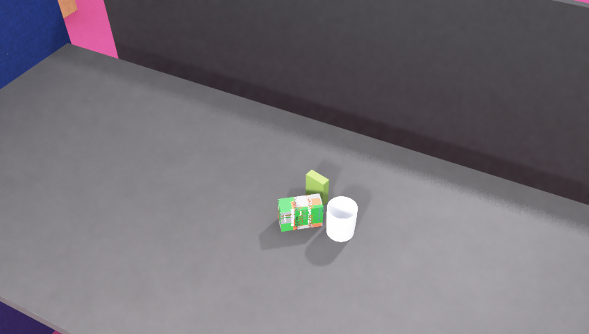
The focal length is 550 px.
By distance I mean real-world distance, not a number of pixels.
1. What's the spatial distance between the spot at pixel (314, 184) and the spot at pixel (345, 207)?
81 millimeters
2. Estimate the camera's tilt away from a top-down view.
46°
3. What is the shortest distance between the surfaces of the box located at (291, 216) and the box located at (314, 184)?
17 millimeters
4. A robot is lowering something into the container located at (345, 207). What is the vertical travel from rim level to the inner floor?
68 millimeters
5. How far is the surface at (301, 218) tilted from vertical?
0°
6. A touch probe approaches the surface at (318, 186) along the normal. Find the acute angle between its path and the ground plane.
1°
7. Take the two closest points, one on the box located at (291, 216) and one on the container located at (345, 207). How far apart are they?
8 millimeters
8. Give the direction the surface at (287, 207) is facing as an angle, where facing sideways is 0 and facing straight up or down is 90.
90°
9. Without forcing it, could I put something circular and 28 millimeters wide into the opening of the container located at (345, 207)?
Yes
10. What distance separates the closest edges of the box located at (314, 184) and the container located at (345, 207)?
43 millimeters
